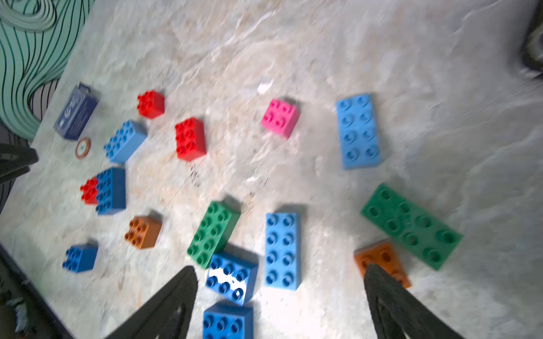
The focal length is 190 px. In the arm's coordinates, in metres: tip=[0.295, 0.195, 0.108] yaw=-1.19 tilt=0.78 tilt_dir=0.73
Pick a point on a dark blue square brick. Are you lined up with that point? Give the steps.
Dark blue square brick: at (230, 275)
Where the gripper would land, going straight down: (310, 249)
Gap right in the image ≈ -0.079 m
Gap up in the image ≈ -0.025 m
Image right, in the arm's axes = (cos(yaw), sin(yaw)) = (cos(-1.19), sin(-1.19)) = (0.372, -0.928)
Image up, in the arm's axes = (-sin(yaw), cos(yaw)) = (0.928, 0.372)
Move = gap right × image right + gap up × image up = -0.079 × (0.372, -0.928) + (-0.025) × (0.928, 0.372) = (-0.053, 0.064) m
Goal = tip + move = (0.295, 0.195) + (-0.053, 0.064) = (0.242, 0.259) m
Distance to move = √((-0.053)² + 0.064²) = 0.083 m
Lined up (within 0.02 m)? 0.083 ≥ 0.02, so no
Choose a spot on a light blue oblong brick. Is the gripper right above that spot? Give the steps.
Light blue oblong brick: at (282, 251)
Where the gripper would land, going straight down: (310, 249)
Gap right in the image ≈ -0.023 m
Gap up in the image ≈ -0.001 m
Image right, in the arm's axes = (cos(yaw), sin(yaw)) = (cos(-1.19), sin(-1.19)) = (0.372, -0.928)
Image up, in the arm's axes = (-sin(yaw), cos(yaw)) = (0.928, 0.372)
Move = gap right × image right + gap up × image up = -0.023 × (0.372, -0.928) + (-0.001) × (0.928, 0.372) = (-0.009, 0.021) m
Goal = tip + move = (0.295, 0.195) + (-0.009, 0.021) = (0.286, 0.216) m
Distance to move = √((-0.009)² + 0.021²) = 0.023 m
Lined up (within 0.02 m)? 0.023 ≥ 0.02, so no
